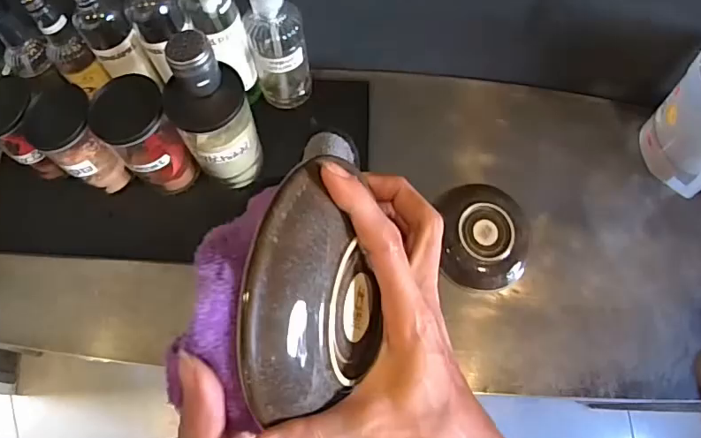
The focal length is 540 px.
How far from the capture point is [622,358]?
69.4cm

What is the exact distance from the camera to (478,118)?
0.799 metres

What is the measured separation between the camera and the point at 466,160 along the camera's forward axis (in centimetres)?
78.1

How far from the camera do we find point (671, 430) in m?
1.372

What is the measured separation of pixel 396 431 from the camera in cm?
24.2

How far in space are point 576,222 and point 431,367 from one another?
1.930 ft

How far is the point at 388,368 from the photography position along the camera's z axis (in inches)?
9.86

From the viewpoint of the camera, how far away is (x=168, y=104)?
0.582 metres

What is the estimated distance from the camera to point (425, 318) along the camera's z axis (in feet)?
0.836

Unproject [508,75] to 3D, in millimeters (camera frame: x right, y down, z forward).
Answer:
(231, -205, 737)

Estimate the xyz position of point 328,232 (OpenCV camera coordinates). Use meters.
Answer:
(-0.009, 0.006, 0.230)

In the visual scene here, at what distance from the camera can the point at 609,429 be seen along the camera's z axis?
136.8cm

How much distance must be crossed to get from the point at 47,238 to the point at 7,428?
1.081m

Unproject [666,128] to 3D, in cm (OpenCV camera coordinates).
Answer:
(48.1, -14.9, 71.0)
